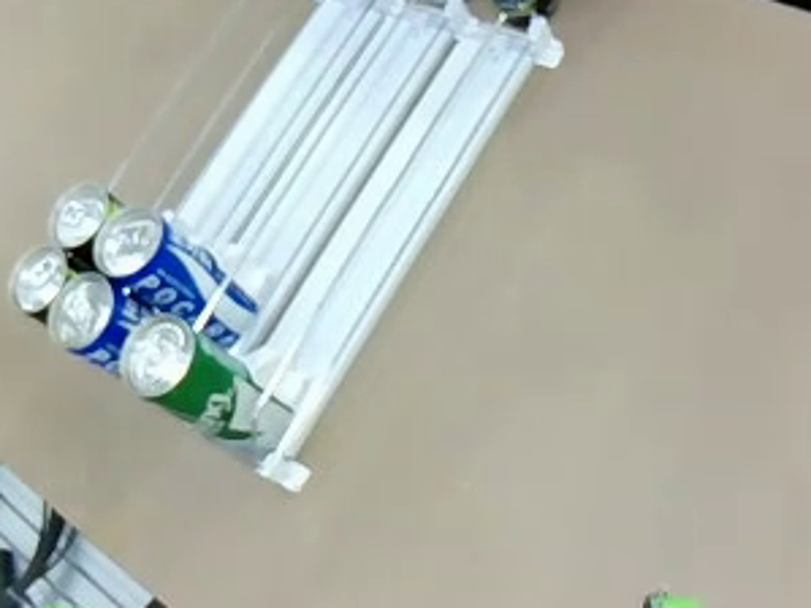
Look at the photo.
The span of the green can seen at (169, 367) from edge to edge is 4.8 cm.
